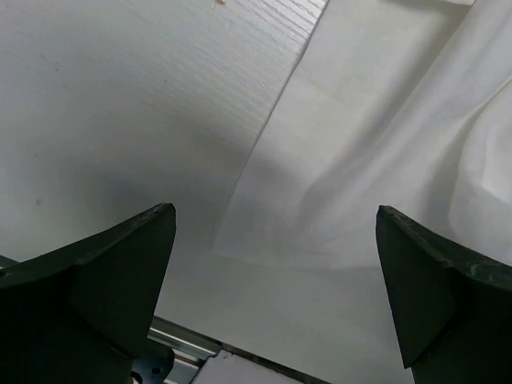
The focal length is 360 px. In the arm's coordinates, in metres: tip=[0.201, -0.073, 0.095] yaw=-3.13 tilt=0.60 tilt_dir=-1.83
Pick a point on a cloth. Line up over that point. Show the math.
Cloth: at (467, 142)
Where the gripper would land: (254, 158)
Offset right in the picture ≈ 0.144 m
Offset up in the picture ≈ 0.006 m
Picture right, in the arm's axes = (cos(yaw), sin(yaw)) = (cos(-3.13), sin(-3.13)) = (-1.000, -0.012)
Picture up, in the arm's axes = (-sin(yaw), cos(yaw)) = (0.012, -1.000)
Move = offset right × picture right + offset up × picture up = 0.144 × (-1.000, -0.012) + 0.006 × (0.012, -1.000) = (-0.144, -0.008) m
Goal = tip + move = (0.201, -0.073) + (-0.144, -0.008) = (0.057, -0.081) m
Length of the move = √((-0.144)² + (-0.008)²) = 0.144 m
Lined up already (within 0.02 m)? 0.144 ≥ 0.02, so no
